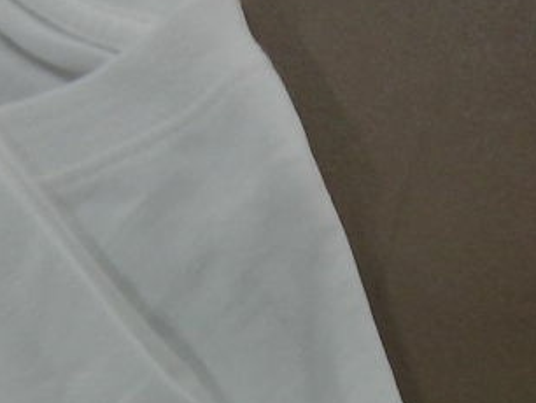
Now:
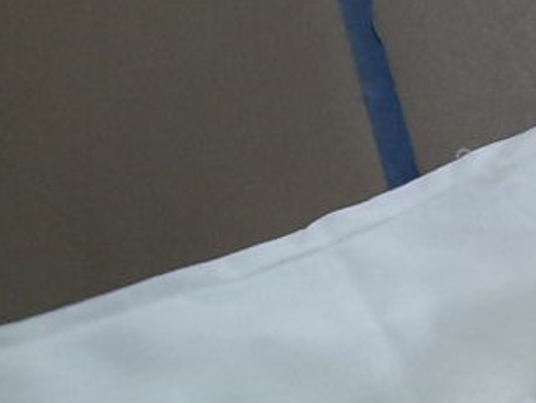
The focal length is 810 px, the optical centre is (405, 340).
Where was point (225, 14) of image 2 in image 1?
out of view
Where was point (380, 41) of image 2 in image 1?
out of view
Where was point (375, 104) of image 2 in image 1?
out of view
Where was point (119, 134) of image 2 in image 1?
out of view
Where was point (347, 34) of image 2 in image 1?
out of view
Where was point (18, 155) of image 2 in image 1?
out of view
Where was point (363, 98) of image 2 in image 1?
out of view
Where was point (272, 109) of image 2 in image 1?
out of view
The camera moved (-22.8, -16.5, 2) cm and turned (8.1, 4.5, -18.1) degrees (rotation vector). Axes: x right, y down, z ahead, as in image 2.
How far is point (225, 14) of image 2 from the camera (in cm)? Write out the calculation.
Match in image 1: out of view, so can't triangulate
Depth ≈ 24.4 cm
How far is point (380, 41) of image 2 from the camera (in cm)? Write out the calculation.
Match in image 1: out of view, so can't triangulate
Depth ≈ 24.1 cm
